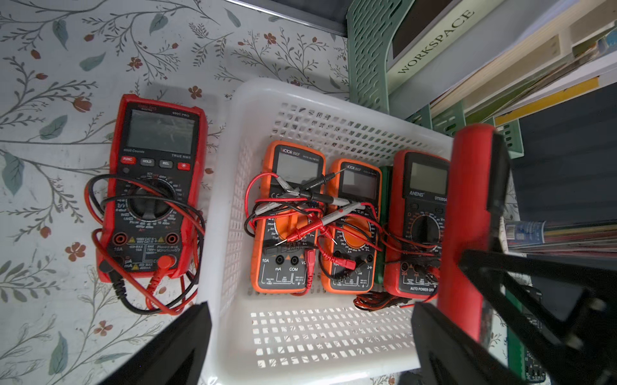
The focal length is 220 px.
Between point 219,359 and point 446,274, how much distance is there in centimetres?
19.2

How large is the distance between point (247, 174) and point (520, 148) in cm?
50.3

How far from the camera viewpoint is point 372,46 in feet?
1.08

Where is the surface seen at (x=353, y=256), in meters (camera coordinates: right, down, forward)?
(0.060, 0.081, 0.289)

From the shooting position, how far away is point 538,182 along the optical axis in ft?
1.79

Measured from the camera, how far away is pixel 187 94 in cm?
28.3

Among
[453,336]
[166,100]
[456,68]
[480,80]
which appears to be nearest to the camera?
[453,336]

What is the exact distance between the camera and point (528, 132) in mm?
567

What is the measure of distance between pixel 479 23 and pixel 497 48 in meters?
0.04

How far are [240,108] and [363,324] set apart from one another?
0.27 m

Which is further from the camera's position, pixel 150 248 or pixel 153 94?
pixel 153 94

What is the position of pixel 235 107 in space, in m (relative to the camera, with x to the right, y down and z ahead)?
(-0.068, -0.074, 0.202)

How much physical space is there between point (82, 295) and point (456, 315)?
34.8 cm

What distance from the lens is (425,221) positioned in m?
0.30

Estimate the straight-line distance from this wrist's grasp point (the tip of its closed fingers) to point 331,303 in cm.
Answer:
23.0

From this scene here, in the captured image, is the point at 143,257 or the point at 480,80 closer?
the point at 143,257

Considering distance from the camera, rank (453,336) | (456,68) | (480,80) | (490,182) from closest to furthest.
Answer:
(453,336) < (490,182) < (456,68) < (480,80)

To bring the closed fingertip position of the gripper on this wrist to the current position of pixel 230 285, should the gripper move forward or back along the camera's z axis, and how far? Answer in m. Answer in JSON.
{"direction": "forward", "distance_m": 0.122}

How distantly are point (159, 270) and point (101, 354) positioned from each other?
0.414 feet

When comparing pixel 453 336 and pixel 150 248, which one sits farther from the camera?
pixel 150 248

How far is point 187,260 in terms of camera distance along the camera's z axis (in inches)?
8.41

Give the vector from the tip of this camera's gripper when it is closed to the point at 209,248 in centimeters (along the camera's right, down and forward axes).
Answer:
(-8.2, -0.7, 8.3)

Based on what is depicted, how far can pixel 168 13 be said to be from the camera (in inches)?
11.35

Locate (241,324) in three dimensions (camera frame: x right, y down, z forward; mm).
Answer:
(-72, 134, 235)

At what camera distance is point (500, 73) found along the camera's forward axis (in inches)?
11.45

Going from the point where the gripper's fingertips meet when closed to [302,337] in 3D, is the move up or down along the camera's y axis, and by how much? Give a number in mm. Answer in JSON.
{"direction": "down", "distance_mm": 94}

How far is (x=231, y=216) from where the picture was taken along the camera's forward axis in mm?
197
